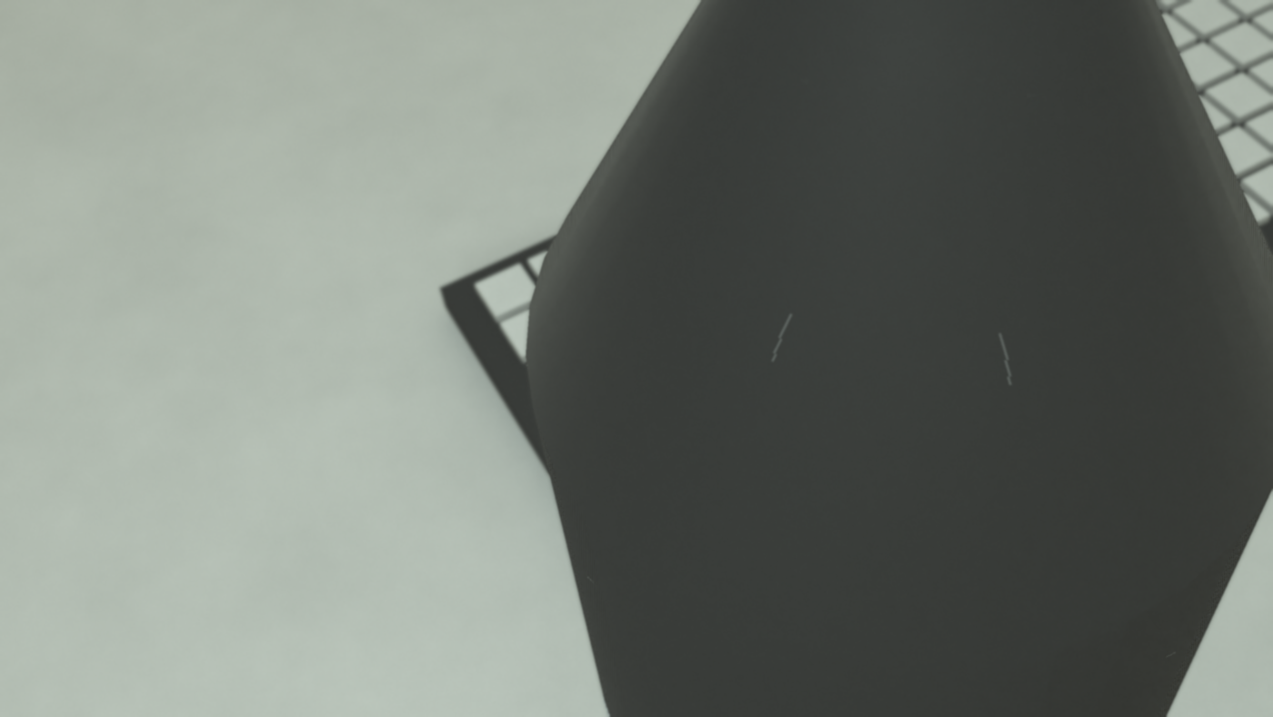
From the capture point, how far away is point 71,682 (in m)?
0.41

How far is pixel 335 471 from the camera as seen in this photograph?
44.9 cm

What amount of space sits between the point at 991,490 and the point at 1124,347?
18mm

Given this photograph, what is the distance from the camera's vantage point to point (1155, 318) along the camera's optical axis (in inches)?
5.30

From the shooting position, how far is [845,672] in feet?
0.49

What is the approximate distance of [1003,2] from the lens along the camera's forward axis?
0.381 feet

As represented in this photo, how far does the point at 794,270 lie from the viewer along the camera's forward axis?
5.17 inches

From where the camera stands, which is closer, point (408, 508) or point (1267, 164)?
point (408, 508)

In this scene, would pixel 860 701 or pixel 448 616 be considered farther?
pixel 448 616

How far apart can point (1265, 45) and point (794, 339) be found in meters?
0.44

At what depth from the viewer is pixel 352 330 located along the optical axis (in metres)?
0.48

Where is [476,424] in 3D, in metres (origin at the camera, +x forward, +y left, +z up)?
(0.456, 0.050, -0.021)

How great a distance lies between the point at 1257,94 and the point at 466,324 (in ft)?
0.90

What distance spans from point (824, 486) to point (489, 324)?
331mm

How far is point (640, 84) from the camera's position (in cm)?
54.6

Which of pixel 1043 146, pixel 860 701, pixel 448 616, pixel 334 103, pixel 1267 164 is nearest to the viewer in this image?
pixel 1043 146

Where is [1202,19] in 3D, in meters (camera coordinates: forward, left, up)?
(0.516, -0.199, 0.119)

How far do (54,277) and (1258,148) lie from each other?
0.41 meters

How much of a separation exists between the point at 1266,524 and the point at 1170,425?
30.1 cm

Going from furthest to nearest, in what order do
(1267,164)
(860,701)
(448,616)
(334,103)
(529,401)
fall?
(334,103) > (1267,164) > (529,401) > (448,616) > (860,701)

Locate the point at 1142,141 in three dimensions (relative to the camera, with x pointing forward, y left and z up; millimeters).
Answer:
(129, -45, 19)

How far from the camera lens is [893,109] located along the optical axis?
0.400 feet

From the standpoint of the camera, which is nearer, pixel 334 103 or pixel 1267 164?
pixel 1267 164
